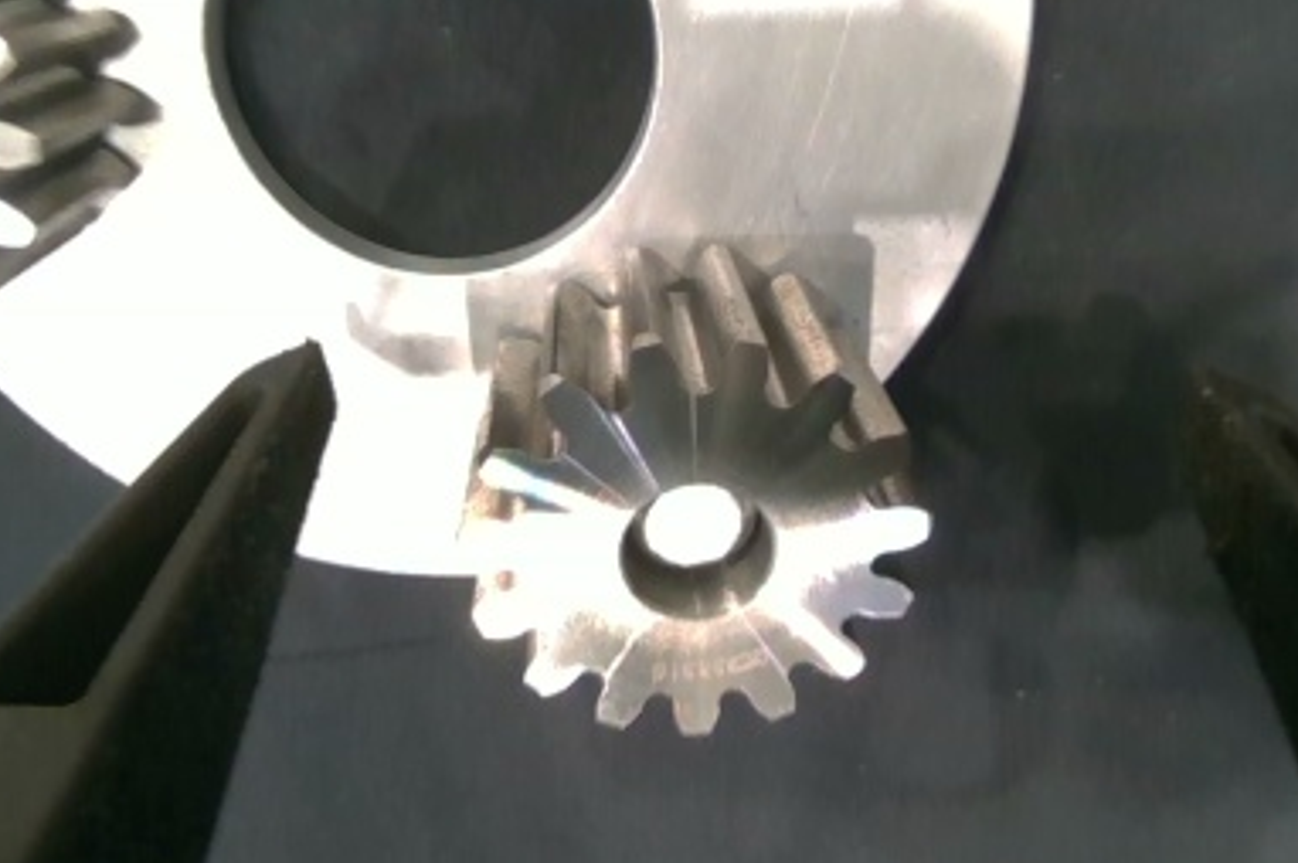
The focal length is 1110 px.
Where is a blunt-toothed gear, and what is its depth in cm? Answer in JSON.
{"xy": [688, 507], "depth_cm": 11.6}
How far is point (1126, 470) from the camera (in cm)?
16.5
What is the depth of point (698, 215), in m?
0.136
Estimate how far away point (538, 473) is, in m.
0.108
